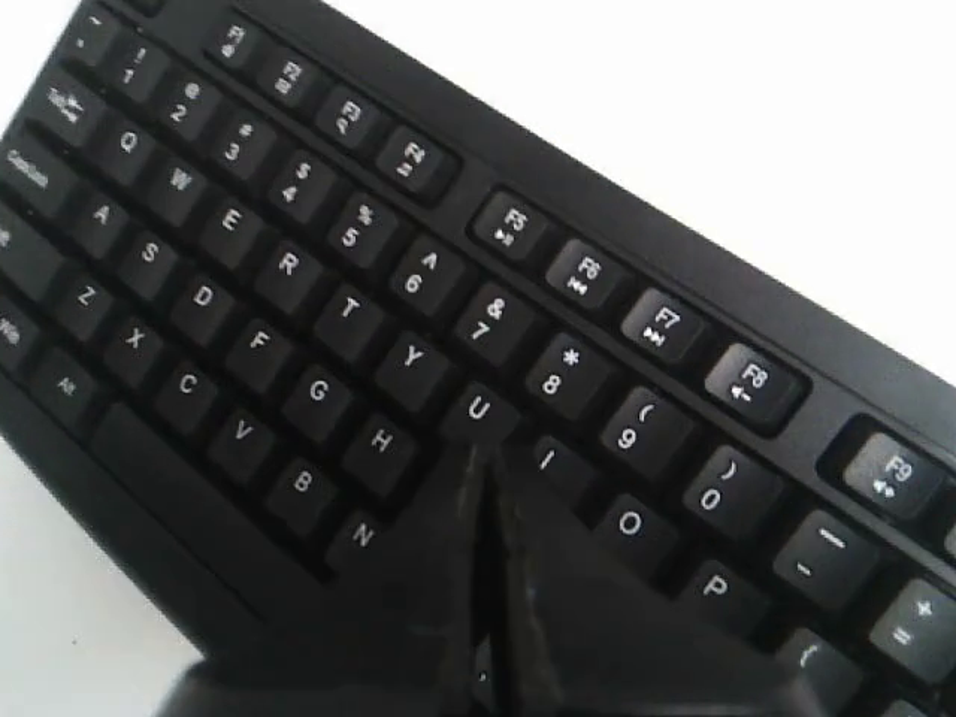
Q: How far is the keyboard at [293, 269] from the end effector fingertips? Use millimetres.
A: It measures 83mm.
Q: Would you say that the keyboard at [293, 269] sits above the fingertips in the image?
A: Yes.
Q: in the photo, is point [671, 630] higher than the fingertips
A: No.
